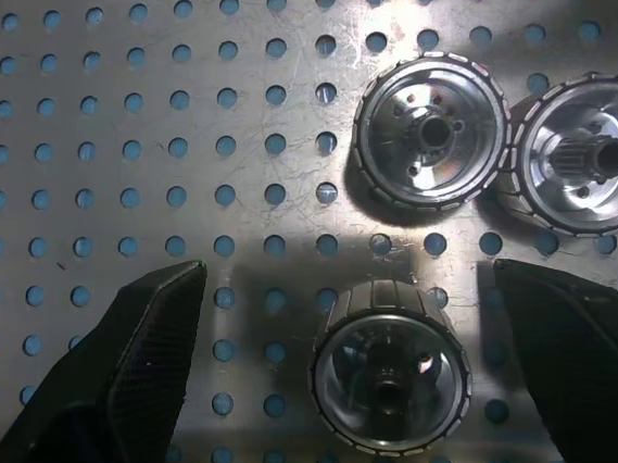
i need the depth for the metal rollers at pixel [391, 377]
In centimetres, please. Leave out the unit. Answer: 8.7
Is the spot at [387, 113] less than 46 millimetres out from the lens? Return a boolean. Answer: false
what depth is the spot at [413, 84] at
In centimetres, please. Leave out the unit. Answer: 9.8
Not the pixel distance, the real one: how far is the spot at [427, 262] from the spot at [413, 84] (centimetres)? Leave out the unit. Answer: 4.6
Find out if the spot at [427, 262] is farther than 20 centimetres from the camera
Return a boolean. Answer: false
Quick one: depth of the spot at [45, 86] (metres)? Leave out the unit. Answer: 0.128
